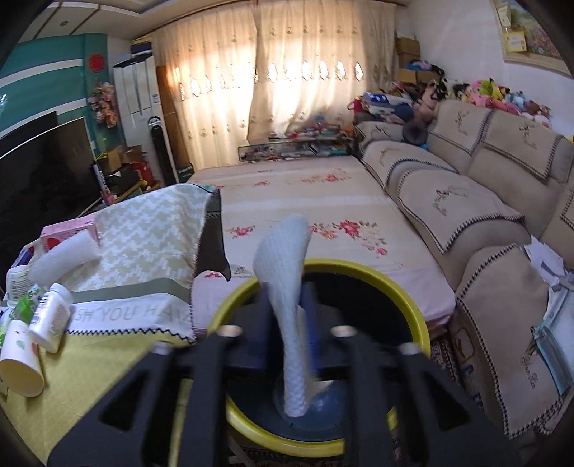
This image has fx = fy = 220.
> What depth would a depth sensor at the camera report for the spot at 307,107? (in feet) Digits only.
7.6
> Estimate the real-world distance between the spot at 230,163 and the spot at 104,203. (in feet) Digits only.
5.4
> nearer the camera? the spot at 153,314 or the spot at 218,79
spot at 153,314
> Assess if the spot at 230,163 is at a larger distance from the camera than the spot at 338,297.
yes
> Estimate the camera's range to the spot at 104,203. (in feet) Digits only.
4.7
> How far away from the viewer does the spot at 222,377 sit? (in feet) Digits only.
0.2
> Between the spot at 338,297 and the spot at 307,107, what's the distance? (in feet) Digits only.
8.5
